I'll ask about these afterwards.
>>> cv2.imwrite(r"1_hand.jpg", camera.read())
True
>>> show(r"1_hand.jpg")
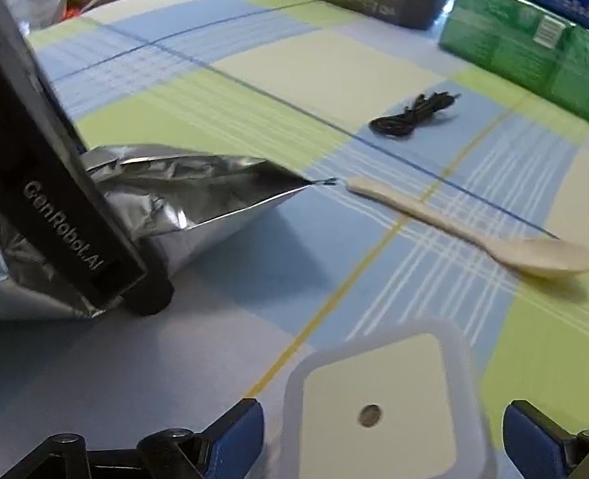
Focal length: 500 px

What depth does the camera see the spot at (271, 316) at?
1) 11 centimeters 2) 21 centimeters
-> 2)
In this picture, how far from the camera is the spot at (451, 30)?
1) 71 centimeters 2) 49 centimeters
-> 2)
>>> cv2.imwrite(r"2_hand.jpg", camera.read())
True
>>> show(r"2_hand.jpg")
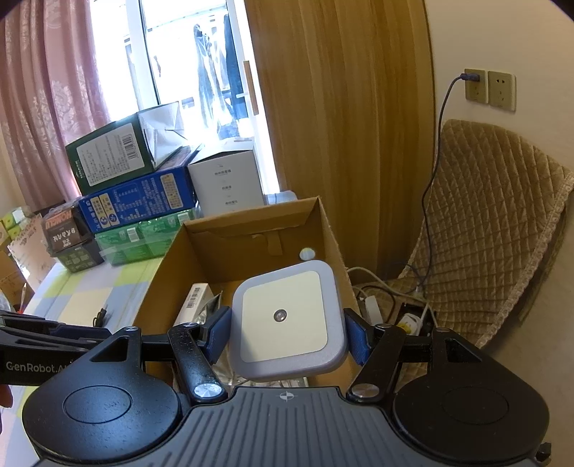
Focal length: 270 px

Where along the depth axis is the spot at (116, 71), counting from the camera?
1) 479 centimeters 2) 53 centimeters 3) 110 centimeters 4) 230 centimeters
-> 3)
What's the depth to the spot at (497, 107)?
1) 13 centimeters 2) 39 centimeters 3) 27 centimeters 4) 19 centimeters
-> 2)
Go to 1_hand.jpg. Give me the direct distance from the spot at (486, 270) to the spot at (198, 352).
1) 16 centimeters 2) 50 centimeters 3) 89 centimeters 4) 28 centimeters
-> 1)
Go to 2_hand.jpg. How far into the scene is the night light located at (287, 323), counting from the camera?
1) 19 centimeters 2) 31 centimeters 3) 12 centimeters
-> 3)
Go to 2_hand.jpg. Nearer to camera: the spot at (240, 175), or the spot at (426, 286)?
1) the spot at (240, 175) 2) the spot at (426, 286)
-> 1)
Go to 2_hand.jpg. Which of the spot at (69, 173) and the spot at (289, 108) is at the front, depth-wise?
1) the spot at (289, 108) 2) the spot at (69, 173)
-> 1)
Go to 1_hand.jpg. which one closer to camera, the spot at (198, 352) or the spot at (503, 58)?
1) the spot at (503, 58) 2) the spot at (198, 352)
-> 2)
